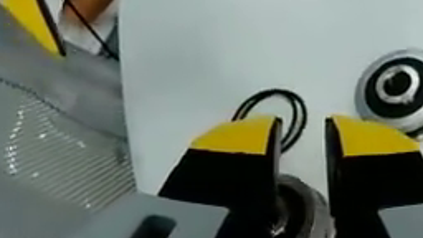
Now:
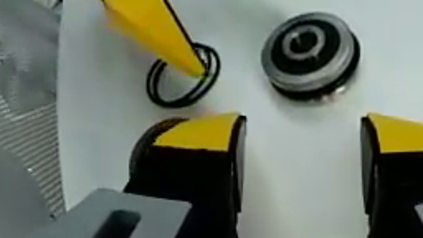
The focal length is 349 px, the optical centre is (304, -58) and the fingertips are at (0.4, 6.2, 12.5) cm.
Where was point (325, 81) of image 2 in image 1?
[422, 122]
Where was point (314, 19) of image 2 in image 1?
[404, 57]
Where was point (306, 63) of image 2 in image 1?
[402, 106]
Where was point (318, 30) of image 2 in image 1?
[410, 70]
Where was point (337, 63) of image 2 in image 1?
out of view
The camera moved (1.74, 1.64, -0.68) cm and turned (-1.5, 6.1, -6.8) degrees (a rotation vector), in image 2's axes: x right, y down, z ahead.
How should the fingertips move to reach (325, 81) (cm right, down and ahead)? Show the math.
Match in image 1: (422, 122)
Lens distortion: too large to triangulate
Estimated depth ≈ 13.3 cm
Right of the camera ≈ 0.9 cm
Down from the camera ≈ 5.6 cm
From the fingertips = (right, down, depth) - fingertips = (0.9, 5.6, 13.3) - (0.4, 6.2, 12.5) = (0.5, -0.6, 0.8) cm
Would closing now pinch that exact spot? maybe
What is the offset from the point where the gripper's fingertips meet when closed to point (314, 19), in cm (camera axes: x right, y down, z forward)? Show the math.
Match in image 1: (404, 57)
Lens distortion: too large to triangulate
Estimated depth ≈ 16.1 cm
Right of the camera = (x - centre x) × depth / focal length = (314 - 304) × 16.1 / 349 = 0.5 cm
Down from the camera = (y - centre y) × depth / focal length = (19 - (-58)) × 16.1 / 349 = 3.6 cm
From the fingertips = (right, down, depth) - fingertips = (0.5, 3.6, 16.1) - (0.4, 6.2, 12.5) = (0.1, -2.6, 3.6) cm
Would closing now pinch that exact spot? no
